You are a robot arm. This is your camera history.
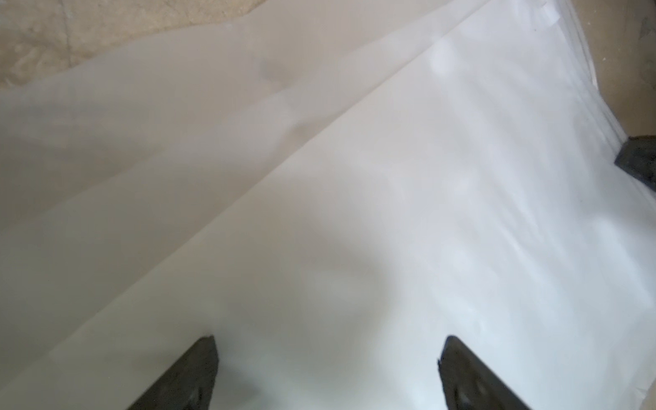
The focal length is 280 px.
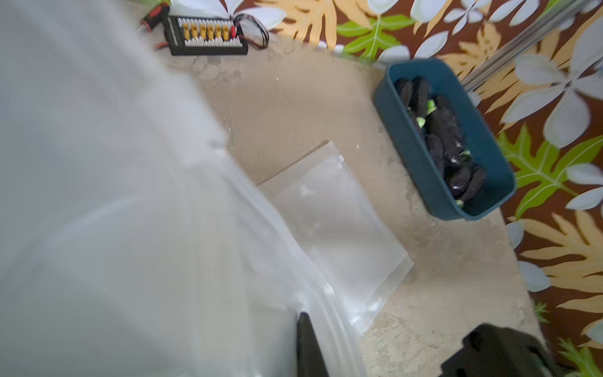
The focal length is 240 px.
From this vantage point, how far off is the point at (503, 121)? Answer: 68.5 centimeters
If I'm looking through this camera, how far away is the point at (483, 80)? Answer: 73.1 centimeters
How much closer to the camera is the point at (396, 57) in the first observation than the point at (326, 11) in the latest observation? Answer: 39.1 centimeters
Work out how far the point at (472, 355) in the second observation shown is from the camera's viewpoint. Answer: 11.2 centimeters
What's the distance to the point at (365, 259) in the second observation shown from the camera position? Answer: 42.1 centimeters
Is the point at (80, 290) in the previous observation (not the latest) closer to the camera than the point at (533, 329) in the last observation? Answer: yes
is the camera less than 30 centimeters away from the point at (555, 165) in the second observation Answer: no
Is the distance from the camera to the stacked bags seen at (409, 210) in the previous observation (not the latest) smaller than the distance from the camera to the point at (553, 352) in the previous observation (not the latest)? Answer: yes
